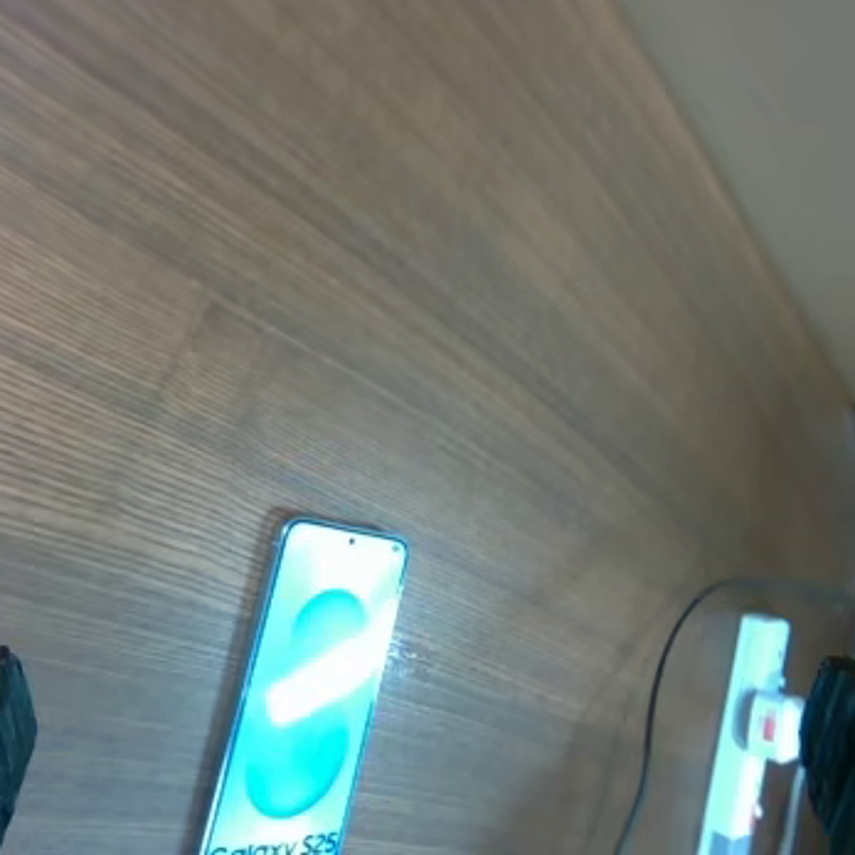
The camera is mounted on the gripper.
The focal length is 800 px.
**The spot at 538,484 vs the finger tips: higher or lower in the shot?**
Higher.

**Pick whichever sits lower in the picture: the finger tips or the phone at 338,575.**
The finger tips.

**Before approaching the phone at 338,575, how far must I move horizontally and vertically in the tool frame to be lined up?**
3.8 centimeters left, 13.5 centimeters down.

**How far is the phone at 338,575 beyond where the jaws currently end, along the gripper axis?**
Roughly 19.9 centimeters.

